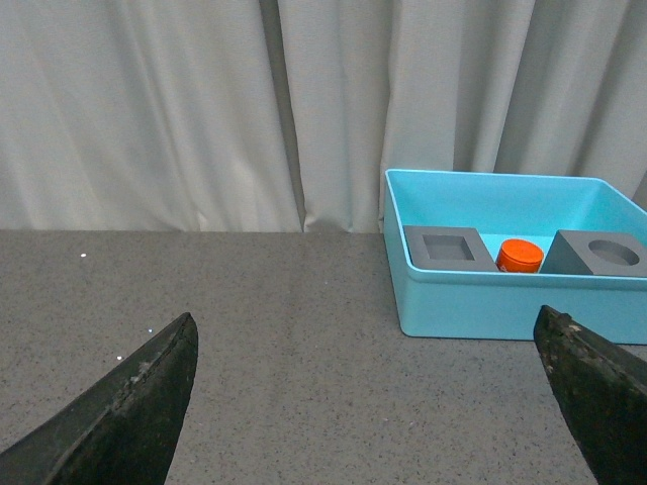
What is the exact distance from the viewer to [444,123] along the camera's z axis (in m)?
0.54

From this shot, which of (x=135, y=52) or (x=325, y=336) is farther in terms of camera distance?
(x=135, y=52)

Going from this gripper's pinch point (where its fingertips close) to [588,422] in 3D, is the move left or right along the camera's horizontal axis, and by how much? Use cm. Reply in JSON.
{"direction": "right", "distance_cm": 4.5}

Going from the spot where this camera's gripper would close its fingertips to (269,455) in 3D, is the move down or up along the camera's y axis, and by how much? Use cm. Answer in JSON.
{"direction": "down", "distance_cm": 15.6}

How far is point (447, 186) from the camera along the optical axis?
0.59m

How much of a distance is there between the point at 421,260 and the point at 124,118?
1.372ft

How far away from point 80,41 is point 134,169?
0.535ft

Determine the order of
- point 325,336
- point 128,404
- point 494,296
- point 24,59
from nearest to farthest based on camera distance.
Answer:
1. point 128,404
2. point 494,296
3. point 325,336
4. point 24,59

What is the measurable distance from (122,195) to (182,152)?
0.12 metres

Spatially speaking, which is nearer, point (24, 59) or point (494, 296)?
point (494, 296)

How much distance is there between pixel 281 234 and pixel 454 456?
1.281 feet

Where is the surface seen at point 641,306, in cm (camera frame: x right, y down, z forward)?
(32.6, 5.9, 40.9)

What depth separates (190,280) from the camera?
0.53m

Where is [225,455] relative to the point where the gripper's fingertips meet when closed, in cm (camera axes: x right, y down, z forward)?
(-9.2, 15.6, 23.5)

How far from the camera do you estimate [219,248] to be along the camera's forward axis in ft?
1.95

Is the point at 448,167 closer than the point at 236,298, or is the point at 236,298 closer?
the point at 236,298

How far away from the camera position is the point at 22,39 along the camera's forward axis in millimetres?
469

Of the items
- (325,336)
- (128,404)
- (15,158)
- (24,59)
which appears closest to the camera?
(128,404)

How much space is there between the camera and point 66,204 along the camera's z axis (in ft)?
1.96

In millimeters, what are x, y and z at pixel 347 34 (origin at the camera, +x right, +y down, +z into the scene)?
(29, -258, 484)

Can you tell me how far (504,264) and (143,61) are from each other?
1.676ft

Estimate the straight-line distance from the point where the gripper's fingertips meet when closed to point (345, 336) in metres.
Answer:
0.36

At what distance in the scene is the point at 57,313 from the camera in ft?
1.54

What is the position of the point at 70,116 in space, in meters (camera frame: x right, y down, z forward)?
(-0.326, -0.170, 0.515)

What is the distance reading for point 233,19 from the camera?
0.46 meters

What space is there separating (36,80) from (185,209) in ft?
0.79

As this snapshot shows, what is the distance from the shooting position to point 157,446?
7.9 centimetres
